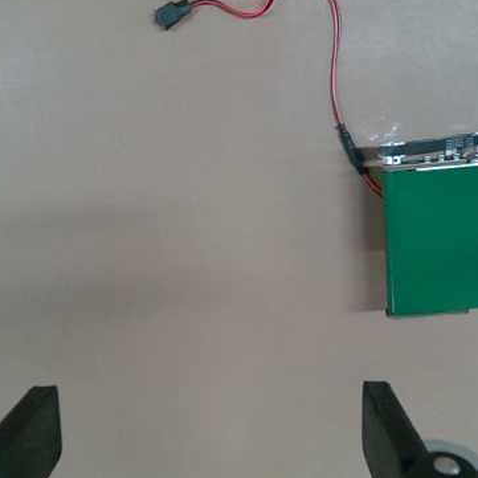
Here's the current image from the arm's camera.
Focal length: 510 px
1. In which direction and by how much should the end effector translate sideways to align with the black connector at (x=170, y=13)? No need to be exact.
3in to the left.
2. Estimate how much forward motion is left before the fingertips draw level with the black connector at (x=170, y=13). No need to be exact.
Around 15in.
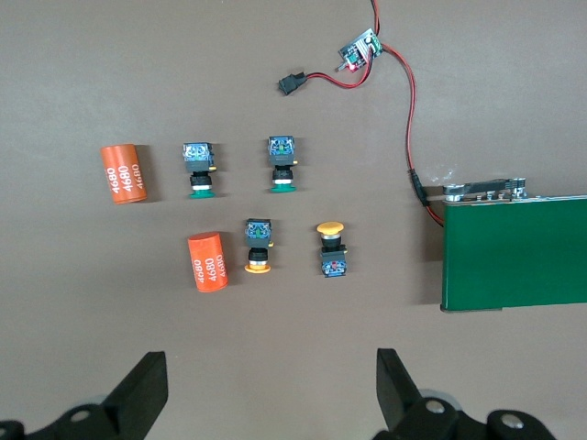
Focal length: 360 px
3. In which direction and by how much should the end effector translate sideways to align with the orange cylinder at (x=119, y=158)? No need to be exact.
9in to the left.
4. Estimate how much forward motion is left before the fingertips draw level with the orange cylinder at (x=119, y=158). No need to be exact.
Around 13in.
